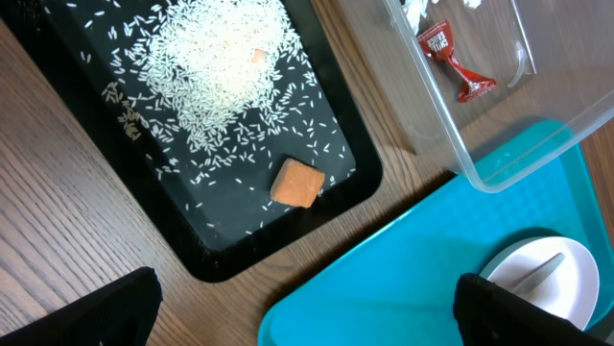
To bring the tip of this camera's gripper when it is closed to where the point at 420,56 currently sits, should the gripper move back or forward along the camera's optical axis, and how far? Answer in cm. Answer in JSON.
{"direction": "forward", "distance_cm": 9.9}

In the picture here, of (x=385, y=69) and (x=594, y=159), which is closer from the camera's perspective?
(x=385, y=69)

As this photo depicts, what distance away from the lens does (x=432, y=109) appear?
0.715 feet

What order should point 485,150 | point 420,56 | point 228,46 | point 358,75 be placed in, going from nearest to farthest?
point 420,56 < point 228,46 < point 358,75 < point 485,150

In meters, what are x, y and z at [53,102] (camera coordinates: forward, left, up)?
(0.243, 0.201, 0.056)

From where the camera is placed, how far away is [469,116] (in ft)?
1.066

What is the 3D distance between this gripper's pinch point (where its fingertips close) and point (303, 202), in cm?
18.4

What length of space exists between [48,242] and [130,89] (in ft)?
0.491

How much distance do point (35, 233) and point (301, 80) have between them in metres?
0.261

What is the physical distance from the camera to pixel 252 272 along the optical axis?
12.24 inches

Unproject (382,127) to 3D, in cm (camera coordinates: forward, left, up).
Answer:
(30.7, -7.3, 4.6)

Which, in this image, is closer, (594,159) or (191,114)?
(191,114)

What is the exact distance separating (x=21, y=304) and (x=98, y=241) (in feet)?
0.276

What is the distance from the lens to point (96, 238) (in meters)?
0.271

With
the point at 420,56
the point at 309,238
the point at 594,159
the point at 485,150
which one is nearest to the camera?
the point at 420,56

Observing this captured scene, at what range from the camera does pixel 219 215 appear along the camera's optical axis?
28.8 centimetres

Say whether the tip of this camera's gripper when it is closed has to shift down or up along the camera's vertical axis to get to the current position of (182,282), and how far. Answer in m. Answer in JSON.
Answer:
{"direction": "down", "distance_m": 0.070}

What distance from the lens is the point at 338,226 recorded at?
12.60 inches

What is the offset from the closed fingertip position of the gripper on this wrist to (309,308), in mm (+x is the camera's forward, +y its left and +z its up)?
(236, -2, -110)

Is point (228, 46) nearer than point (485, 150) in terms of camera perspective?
Yes

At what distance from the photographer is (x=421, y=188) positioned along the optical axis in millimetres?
332

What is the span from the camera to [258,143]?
28.1 centimetres

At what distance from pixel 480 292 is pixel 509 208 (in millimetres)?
332

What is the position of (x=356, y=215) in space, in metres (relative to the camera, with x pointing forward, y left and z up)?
(0.322, -0.050, -0.043)

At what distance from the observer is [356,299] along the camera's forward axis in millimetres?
340

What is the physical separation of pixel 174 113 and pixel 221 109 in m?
0.039

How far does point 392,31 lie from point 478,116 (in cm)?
17.6
